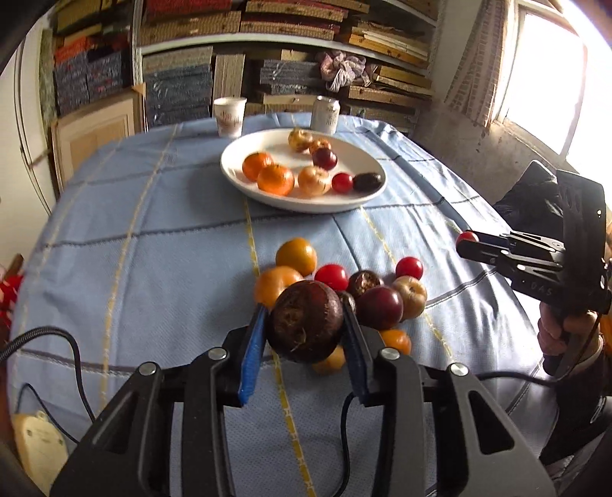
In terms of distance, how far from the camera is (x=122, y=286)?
0.190 m

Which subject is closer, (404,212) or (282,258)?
(282,258)

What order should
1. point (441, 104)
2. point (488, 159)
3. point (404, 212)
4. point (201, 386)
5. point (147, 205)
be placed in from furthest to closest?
point (441, 104) → point (488, 159) → point (404, 212) → point (147, 205) → point (201, 386)

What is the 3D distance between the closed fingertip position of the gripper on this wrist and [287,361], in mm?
69

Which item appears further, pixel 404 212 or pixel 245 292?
pixel 404 212

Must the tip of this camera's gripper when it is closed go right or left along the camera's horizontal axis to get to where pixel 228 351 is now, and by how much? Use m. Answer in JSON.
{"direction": "left", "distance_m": 0.027}

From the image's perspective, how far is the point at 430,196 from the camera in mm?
388

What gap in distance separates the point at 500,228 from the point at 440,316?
1.026 feet

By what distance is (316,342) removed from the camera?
0.097m

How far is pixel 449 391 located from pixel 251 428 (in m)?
0.140

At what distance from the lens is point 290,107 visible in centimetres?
120.3

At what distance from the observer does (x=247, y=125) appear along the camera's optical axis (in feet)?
1.689

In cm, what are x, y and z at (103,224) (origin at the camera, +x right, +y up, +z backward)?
(-27.8, 3.8, -23.8)

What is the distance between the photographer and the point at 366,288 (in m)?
0.208

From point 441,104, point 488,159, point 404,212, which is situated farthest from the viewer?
point 441,104

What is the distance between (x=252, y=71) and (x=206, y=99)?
31.8 centimetres

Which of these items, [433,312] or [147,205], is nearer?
[433,312]

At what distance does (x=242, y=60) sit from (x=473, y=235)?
53.94 inches

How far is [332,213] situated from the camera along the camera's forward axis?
1.008ft

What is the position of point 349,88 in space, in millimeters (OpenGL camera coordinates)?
(268, 946, -1104)

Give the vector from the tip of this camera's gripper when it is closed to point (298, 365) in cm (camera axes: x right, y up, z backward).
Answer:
(-0.3, -5.5, -4.1)

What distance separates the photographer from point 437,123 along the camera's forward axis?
4.404 ft

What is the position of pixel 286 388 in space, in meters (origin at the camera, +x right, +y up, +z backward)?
(-0.013, -0.104, -0.158)

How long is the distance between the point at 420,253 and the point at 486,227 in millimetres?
222

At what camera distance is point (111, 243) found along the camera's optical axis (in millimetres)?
222

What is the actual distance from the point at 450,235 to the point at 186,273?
0.366 metres

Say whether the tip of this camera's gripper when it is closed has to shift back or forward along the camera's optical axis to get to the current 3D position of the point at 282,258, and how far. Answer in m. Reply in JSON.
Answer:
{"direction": "forward", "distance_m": 0.079}
